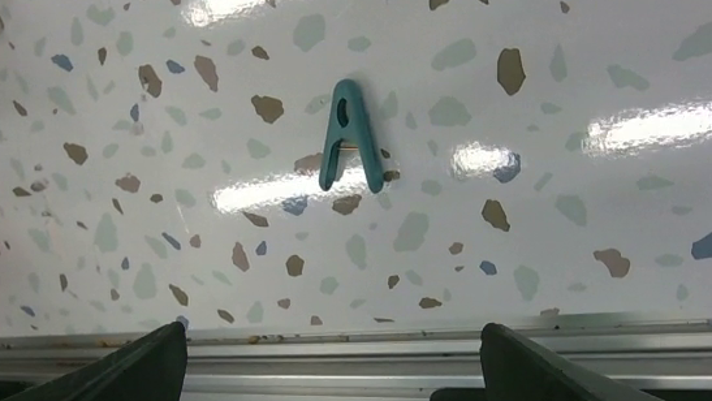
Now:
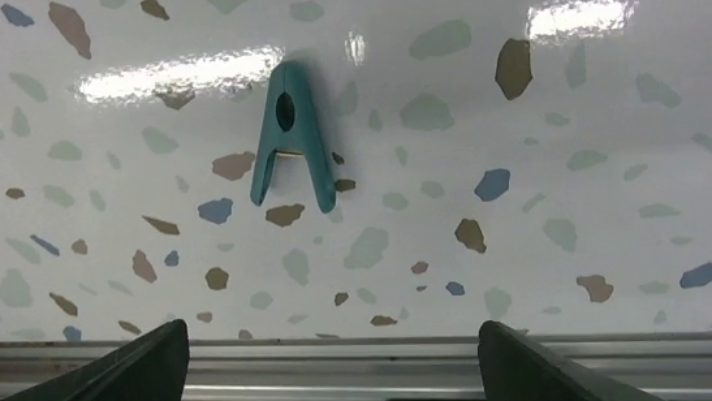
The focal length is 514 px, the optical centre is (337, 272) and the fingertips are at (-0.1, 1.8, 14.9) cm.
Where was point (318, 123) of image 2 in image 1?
[369, 125]
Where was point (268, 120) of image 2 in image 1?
[332, 121]
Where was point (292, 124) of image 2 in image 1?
[348, 121]
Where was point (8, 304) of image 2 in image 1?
[139, 295]
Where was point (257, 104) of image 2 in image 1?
[325, 112]
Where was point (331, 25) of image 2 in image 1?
[376, 52]
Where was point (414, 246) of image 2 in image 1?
[450, 228]
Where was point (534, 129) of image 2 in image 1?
[534, 118]
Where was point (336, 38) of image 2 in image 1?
[379, 61]
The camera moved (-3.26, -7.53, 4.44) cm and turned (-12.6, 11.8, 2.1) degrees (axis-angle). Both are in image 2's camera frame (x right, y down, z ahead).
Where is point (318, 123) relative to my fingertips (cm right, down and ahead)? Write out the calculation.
Same point in image 1: (369, 125)
Lens distortion: small
With the camera's turn undone = (369, 125) rotated by (12.6, -11.8, -2.1) degrees = (252, -10)
Shift in y = -10 − 123 = -133 px
Pixels from centre = -10 − 272 = -282 px
Depth = (focal length × move down − pixels from centre × move ahead) ÷ shift = (514 × (-7.53) − (-282) × 4.44) ÷ (-133) = (-3870.42 − (-1252.08)) ÷ (-133) = -2618.34 ÷ (-133) = 19.7 cm
Right of the camera = (x − centre x) × depth ÷ focal length = (318 − 337) × 19.7 ÷ 514 = -0.7 cm
Down from the camera = (y − centre y) × depth ÷ focal length = (123 − 272) × 19.7 ÷ 514 = -5.7 cm
Offset = (right, down, depth) − fingertips = (-0.7, -5.7, 19.7) − (-0.1, 1.8, 14.9) = (-0.6, -7.5, 4.8) cm
Would the fingertips close on that exact spot? no
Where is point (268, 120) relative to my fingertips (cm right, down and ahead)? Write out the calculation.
Same point in image 1: (332, 121)
Lens distortion: small
With the camera's turn undone = (332, 121) rotated by (12.6, -11.8, -2.1) degrees = (210, -17)
Shift in y = -17 − 120 = -137 px
Pixels from centre = -17 − 272 = -289 px
Depth = (focal length × move down − pixels from centre × move ahead) ÷ shift = (514 × (-7.53) − (-289) × 4.44) ÷ (-137) = (-3870.42 − (-1283.16)) ÷ (-137) = -2587.26 ÷ (-137) = 18.9 cm
Right of the camera = (x − centre x) × depth ÷ focal length = (268 − 337) × 18.9 ÷ 514 = -2.5 cm
Down from the camera = (y − centre y) × depth ÷ focal length = (120 − 272) × 18.9 ÷ 514 = -5.6 cm
Offset = (right, down, depth) − fingertips = (-2.5, -5.6, 18.9) − (-0.1, 1.8, 14.9) = (-2.4, -7.4, 4.0) cm
Would the fingertips close on that exact spot? no
